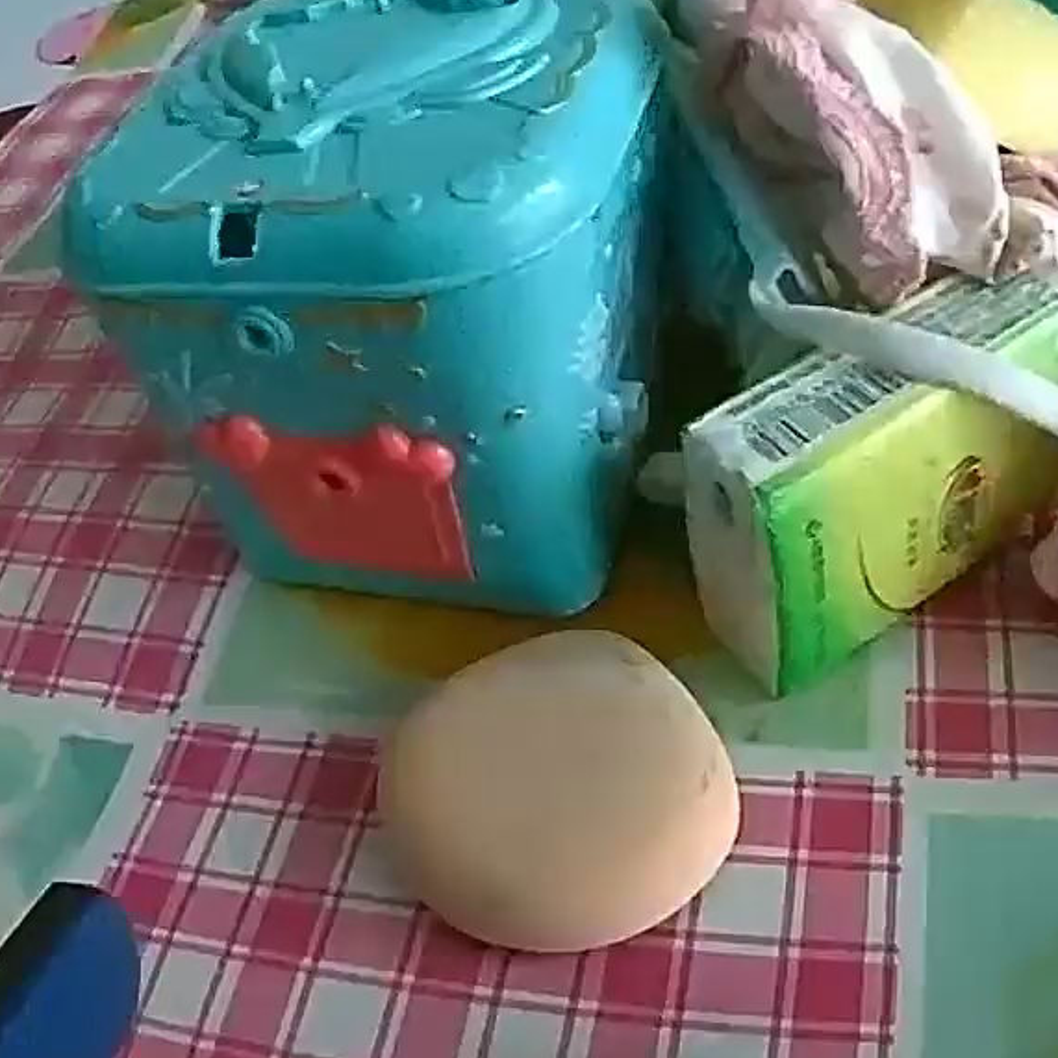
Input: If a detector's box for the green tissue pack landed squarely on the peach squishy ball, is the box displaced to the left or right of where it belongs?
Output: Left
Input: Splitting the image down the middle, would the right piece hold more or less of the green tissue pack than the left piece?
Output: More
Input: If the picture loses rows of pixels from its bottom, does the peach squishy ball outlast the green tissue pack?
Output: No
